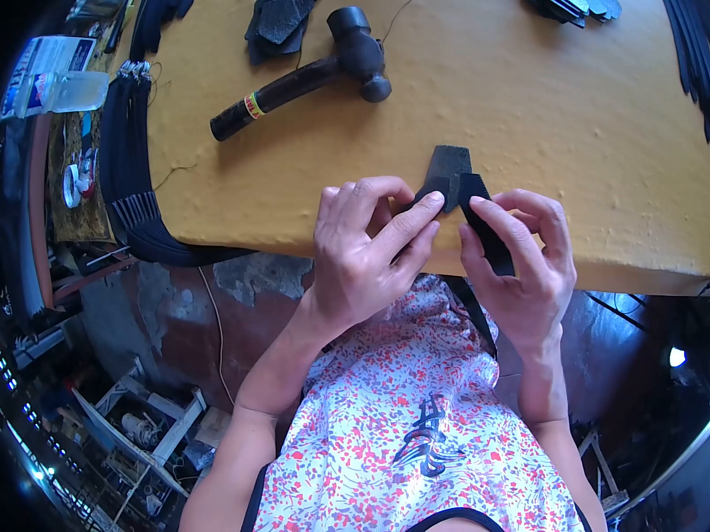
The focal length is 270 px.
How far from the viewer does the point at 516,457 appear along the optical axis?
0.196 m

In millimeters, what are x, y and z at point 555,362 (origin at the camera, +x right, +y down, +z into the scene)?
(208, 103, 217)

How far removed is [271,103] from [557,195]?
26.1cm

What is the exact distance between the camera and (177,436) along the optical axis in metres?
1.312

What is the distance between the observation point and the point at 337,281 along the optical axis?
0.637ft

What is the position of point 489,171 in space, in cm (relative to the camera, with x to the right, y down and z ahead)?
(11.0, -7.9, 19.7)

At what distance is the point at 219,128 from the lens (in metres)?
0.200

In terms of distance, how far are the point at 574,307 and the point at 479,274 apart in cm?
130.5

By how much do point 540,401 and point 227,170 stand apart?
442 millimetres

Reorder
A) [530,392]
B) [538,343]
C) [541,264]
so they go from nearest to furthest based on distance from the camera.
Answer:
[541,264] → [538,343] → [530,392]

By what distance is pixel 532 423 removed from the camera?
0.935 ft

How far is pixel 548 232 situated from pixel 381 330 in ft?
0.927

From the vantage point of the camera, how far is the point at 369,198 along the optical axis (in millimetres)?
180

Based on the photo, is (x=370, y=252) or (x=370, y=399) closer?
(x=370, y=252)

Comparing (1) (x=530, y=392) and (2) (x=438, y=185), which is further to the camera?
(1) (x=530, y=392)

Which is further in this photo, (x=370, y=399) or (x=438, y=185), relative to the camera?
(x=370, y=399)

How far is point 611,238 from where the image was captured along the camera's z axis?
18.8cm

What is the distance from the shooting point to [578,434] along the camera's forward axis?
1.196 metres

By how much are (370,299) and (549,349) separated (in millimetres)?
177

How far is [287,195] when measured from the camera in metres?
0.236

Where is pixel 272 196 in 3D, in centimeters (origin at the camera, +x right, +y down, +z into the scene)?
(-7.6, -6.3, 23.8)

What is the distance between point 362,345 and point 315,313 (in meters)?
0.162

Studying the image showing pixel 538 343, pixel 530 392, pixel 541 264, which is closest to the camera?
pixel 541 264
